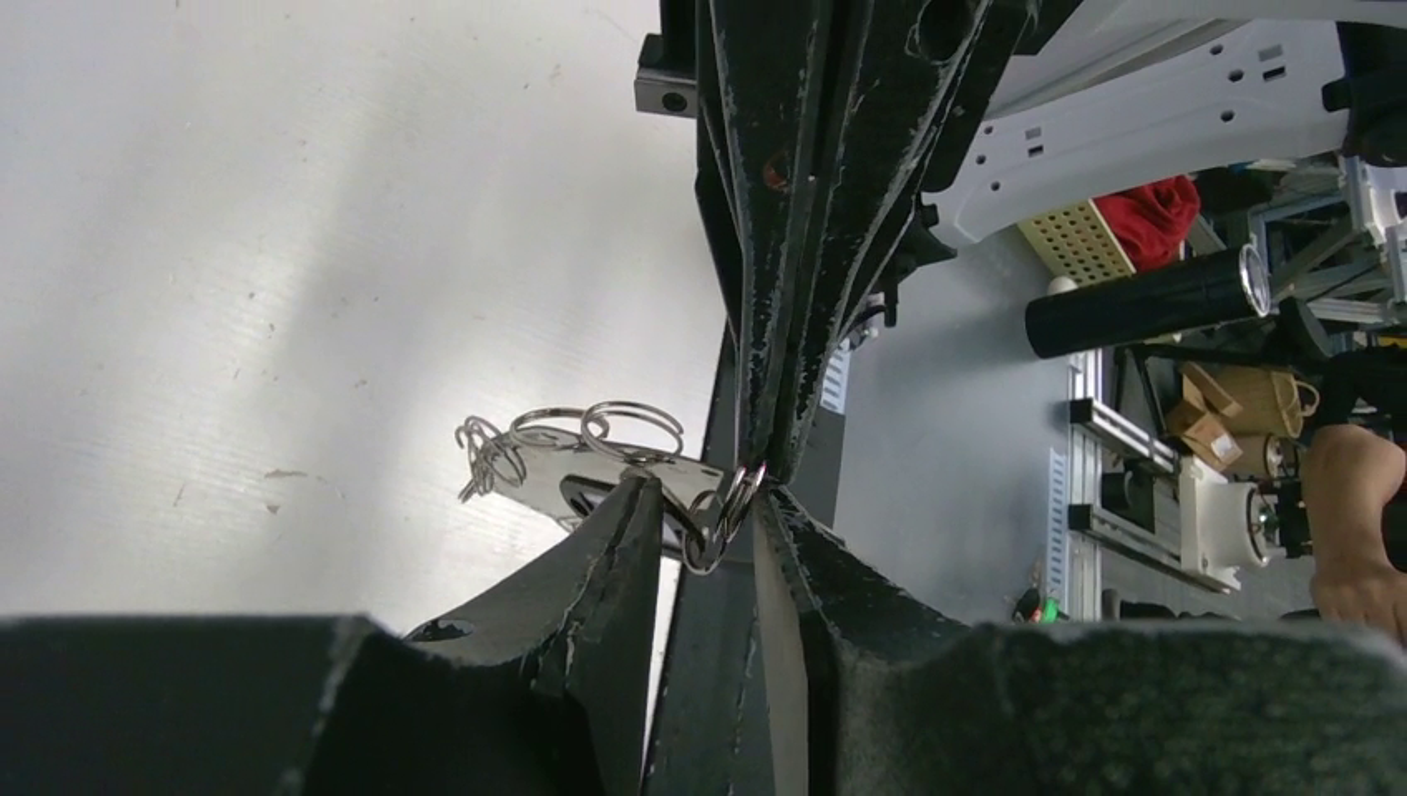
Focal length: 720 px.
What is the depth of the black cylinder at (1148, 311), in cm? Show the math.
Actual size ≈ 6.5 cm
Endpoints: (1141, 273), (1154, 337)
Size in pixels = sqrt((1154 - 1141)^2 + (337 - 273)^2) = 65 px
Depth = focal length * actual size / size in pixels = 720 * 6.5 / 65 = 72.0 cm
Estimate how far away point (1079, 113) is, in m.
0.40
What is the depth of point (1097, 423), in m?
0.83
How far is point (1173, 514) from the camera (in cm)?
94.5
